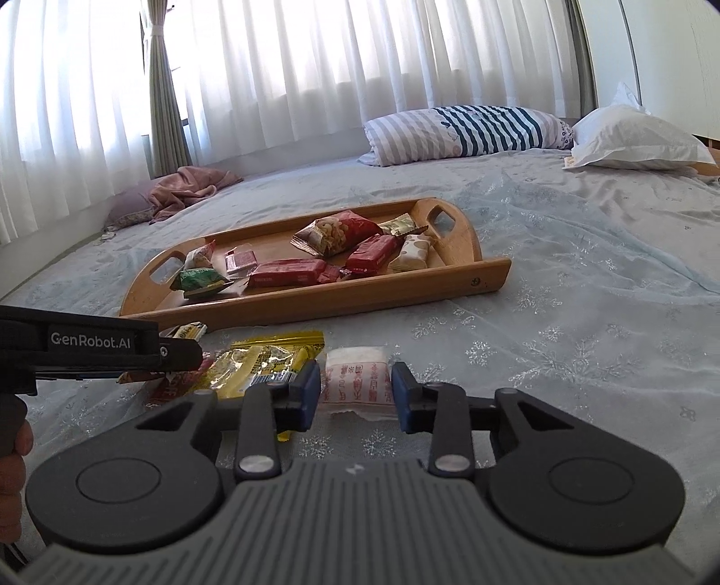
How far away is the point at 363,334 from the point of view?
0.230m

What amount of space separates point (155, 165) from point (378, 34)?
4.293 feet

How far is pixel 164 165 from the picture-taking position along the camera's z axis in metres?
1.442

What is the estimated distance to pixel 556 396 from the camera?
139 mm

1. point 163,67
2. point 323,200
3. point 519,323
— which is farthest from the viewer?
point 163,67

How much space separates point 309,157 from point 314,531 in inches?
69.67

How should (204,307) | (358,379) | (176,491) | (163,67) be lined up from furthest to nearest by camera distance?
1. (163,67)
2. (204,307)
3. (358,379)
4. (176,491)

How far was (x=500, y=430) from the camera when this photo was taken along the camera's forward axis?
0.248ft

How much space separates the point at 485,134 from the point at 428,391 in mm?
1302

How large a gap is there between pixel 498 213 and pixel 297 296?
272 millimetres

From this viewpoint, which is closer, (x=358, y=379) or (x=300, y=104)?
(x=358, y=379)

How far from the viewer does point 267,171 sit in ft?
5.523

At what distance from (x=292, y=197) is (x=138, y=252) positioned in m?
0.446

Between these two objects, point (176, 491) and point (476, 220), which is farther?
point (476, 220)

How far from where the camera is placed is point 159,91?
1304mm

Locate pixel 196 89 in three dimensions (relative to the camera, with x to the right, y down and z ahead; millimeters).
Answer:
(-877, -1077, 1453)

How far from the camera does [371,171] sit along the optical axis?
3.393 ft

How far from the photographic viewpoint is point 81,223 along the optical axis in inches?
39.53

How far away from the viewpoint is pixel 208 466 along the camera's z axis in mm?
53

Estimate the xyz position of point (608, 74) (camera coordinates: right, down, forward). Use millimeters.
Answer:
(1204, -1019, 1018)

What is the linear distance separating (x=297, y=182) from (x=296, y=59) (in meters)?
0.877

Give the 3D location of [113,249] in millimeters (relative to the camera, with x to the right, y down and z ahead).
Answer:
(-663, -102, 733)

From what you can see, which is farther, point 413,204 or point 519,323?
point 413,204
